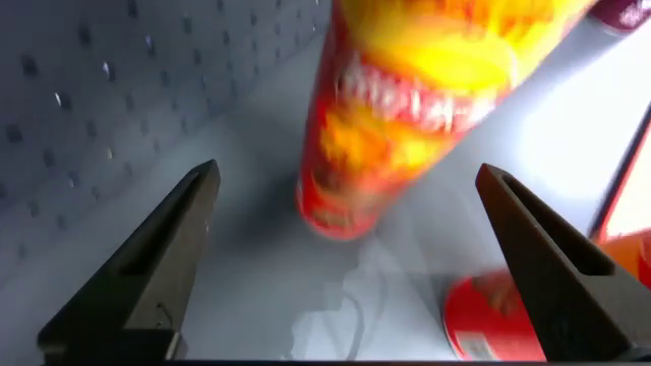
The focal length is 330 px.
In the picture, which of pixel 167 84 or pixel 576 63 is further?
pixel 576 63

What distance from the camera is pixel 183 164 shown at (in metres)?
0.264

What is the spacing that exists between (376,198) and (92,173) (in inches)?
7.32

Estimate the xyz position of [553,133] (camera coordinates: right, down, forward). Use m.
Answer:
(0.208, -0.049, 0.303)

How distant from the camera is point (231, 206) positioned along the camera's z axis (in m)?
0.254

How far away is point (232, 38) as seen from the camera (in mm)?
236

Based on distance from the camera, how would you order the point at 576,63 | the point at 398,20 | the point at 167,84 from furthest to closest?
the point at 576,63
the point at 167,84
the point at 398,20

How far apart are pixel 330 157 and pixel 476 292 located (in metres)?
0.124

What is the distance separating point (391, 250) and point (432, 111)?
160 mm

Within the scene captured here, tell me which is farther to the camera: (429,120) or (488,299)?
(488,299)

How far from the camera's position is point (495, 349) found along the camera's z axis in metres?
0.180

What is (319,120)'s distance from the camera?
14.4cm

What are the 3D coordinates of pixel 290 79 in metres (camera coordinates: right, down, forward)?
(-0.031, -0.097, 0.299)

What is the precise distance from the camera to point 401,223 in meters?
0.256

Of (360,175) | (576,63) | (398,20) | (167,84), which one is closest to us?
(398,20)

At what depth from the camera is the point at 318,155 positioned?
161 mm

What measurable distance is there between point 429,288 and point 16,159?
260 mm

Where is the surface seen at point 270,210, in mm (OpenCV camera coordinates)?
(-42, 18, 256)

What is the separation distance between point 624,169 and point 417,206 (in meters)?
0.197

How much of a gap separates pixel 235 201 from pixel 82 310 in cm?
18.9

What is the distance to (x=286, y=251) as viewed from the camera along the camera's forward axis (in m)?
0.246

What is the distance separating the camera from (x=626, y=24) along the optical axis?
0.358 m
